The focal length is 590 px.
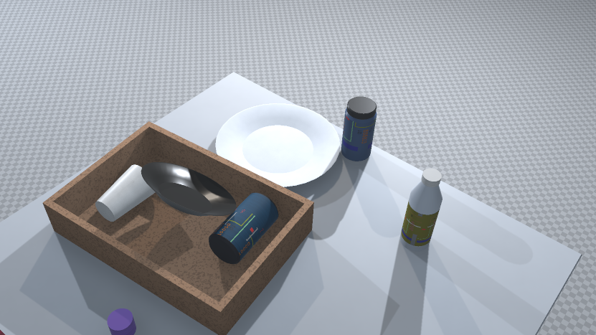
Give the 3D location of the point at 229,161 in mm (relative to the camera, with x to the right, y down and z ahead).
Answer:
(-126, -11, 1076)

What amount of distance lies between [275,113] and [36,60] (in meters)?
1.617

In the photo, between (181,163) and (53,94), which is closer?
(181,163)

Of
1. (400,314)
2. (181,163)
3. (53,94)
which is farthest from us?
(53,94)

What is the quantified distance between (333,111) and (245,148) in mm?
1111

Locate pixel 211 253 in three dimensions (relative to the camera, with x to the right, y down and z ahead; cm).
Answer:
(-14.9, 14.9, 101.6)

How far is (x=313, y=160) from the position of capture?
1.185m

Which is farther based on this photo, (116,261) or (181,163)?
(181,163)

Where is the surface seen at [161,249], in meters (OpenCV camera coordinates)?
(-0.237, 0.143, 1.018)

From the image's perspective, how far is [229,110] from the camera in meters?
1.301

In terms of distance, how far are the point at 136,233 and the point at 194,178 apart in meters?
0.142

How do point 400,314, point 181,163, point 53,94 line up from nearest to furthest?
point 400,314
point 181,163
point 53,94

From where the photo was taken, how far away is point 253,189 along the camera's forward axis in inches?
42.04

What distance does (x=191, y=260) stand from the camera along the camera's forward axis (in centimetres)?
100.5

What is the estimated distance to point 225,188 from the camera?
111.9 centimetres

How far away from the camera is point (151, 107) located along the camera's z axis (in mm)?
2264

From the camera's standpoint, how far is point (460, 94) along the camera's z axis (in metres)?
2.379

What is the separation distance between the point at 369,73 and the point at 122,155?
1543mm

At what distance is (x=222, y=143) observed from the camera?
1.197 metres

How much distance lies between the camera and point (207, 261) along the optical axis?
100.4 centimetres

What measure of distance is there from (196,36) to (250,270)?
1.912 meters

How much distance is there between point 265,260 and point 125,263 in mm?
229

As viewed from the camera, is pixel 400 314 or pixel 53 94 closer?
pixel 400 314
